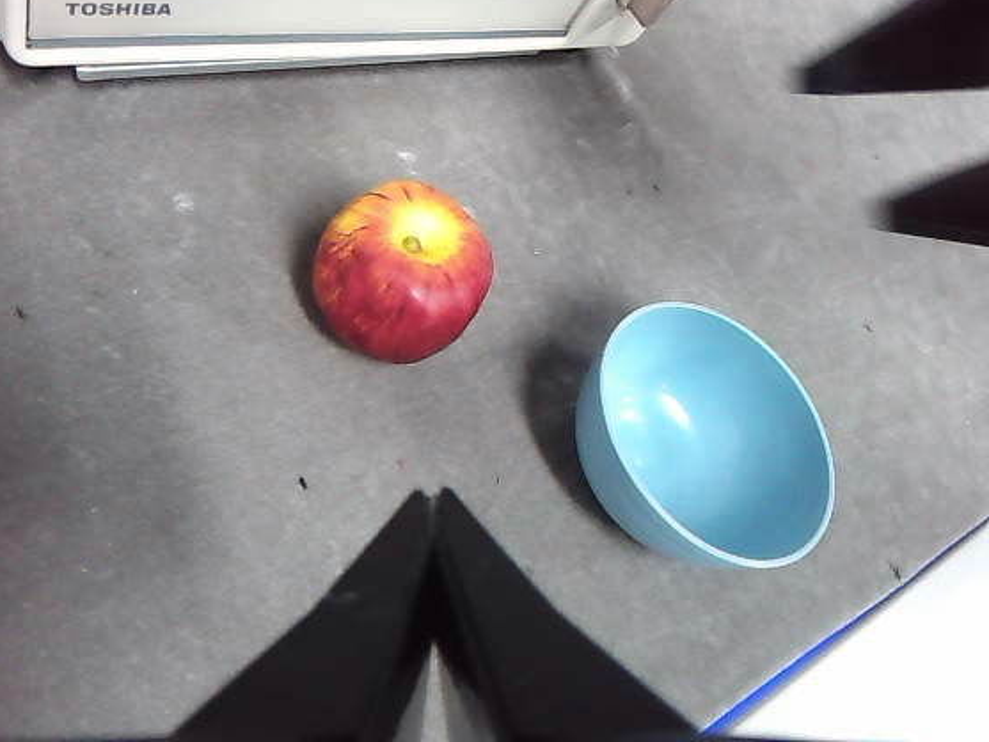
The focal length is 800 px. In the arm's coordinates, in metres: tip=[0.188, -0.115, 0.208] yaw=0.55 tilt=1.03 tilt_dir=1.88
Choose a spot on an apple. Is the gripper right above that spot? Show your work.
Apple: at (405, 272)
Spot straight below the gripper: (228, 725)
Error right in the picture ~ 0.035 m
Error up in the picture ~ 0.150 m
Picture right, in the arm's axes = (cos(yaw), sin(yaw)) = (cos(0.55), sin(0.55)) = (0.853, 0.523)
Picture up, in the arm's axes = (-sin(yaw), cos(yaw)) = (-0.523, 0.853)
Move = error right * picture right + error up * picture up = 0.035 * (0.853, 0.523) + 0.150 * (-0.523, 0.853) = (-0.049, 0.146) m
New position = tip + move = (0.188, -0.115) + (-0.049, 0.146) = (0.139, 0.031) m
Distance to move = sqrt((-0.049)**2 + 0.146**2) = 0.154 m
Lined up (within 0.02 m)? 0.154 >= 0.02, so no
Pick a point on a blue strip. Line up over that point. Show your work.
Blue strip: at (785, 677)
Spot straight below the gripper: (228, 725)
Error right in the picture ~ 0.250 m
Error up in the picture ~ 0.034 m
Picture right, in the arm's axes = (cos(yaw), sin(yaw)) = (cos(0.55), sin(0.55)) = (0.853, 0.523)
Picture up, in the arm's axes = (-sin(yaw), cos(yaw)) = (-0.523, 0.853)
Move = error right * picture right + error up * picture up = 0.250 * (0.853, 0.523) + 0.034 * (-0.523, 0.853) = (0.195, 0.160) m
New position = tip + move = (0.188, -0.115) + (0.195, 0.160) = (0.383, 0.045) m
Distance to move = sqrt(0.195**2 + 0.160**2) = 0.252 m
Lined up already (within 0.02 m)? 0.252 >= 0.02, so no
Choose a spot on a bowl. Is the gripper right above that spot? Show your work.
Bowl: at (705, 432)
Spot straight below the gripper: (228, 725)
Error right in the picture ~ 0.214 m
Error up in the picture ~ 0.141 m
Picture right, in the arm's axes = (cos(yaw), sin(yaw)) = (cos(0.55), sin(0.55)) = (0.853, 0.523)
Picture up, in the arm's axes = (-sin(yaw), cos(yaw)) = (-0.523, 0.853)
Move = error right * picture right + error up * picture up = 0.214 * (0.853, 0.523) + 0.141 * (-0.523, 0.853) = (0.109, 0.232) m
New position = tip + move = (0.188, -0.115) + (0.109, 0.232) = (0.297, 0.117) m
Distance to move = sqrt(0.109**2 + 0.232**2) = 0.256 m
Lined up (within 0.02 m)? 0.256 >= 0.02, so no
